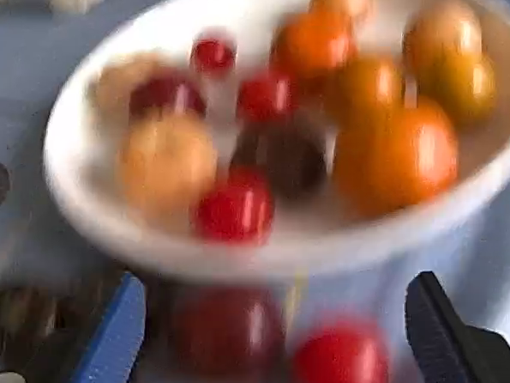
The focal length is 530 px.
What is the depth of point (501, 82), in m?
0.247
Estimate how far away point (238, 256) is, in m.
0.178
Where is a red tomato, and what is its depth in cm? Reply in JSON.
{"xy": [340, 367], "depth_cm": 15.5}
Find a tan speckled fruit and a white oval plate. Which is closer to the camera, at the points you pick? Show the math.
Tan speckled fruit: at (169, 161), depth: about 22.4 cm
White oval plate: at (83, 165), depth: about 26.0 cm
Compare the depths: 22.4 < 26.0
Closer: tan speckled fruit
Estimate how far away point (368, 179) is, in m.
0.192
